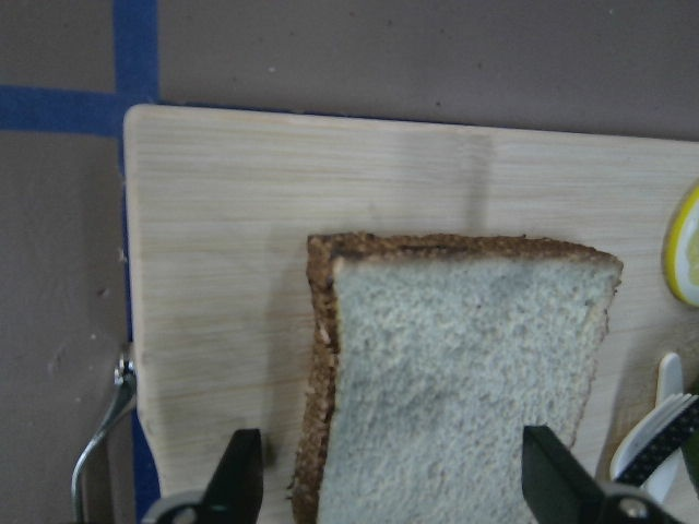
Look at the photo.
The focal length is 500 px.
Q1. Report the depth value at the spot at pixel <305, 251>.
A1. 140 mm

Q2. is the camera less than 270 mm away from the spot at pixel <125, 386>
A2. Yes

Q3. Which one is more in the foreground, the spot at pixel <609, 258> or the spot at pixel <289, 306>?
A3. The spot at pixel <289, 306>

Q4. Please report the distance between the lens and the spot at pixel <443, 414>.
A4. 157 mm

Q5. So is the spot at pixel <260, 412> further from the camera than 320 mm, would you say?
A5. No

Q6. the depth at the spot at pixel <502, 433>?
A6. 171 mm

